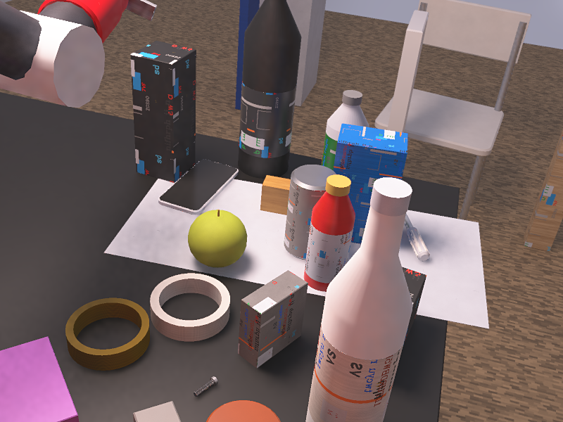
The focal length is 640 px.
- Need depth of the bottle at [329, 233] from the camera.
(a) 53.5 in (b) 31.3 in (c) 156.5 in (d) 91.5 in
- b
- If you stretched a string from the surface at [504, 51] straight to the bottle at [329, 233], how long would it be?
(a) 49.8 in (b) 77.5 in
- b
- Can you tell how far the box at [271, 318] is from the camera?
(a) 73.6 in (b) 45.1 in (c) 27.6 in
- c
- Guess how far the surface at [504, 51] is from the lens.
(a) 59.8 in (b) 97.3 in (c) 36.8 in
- b
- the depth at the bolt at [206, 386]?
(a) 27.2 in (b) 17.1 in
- a
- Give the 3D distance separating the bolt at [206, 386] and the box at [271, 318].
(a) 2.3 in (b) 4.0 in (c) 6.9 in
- b
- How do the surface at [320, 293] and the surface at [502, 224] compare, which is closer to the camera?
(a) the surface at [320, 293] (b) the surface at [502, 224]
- a
